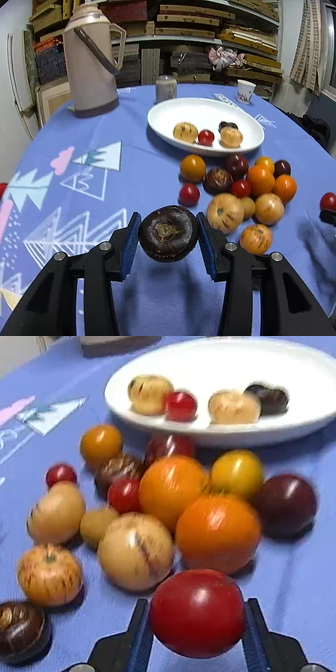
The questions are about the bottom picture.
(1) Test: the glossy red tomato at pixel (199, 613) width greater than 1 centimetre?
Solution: Yep.
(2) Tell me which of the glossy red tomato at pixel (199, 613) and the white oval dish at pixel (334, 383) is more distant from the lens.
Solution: The white oval dish is farther.
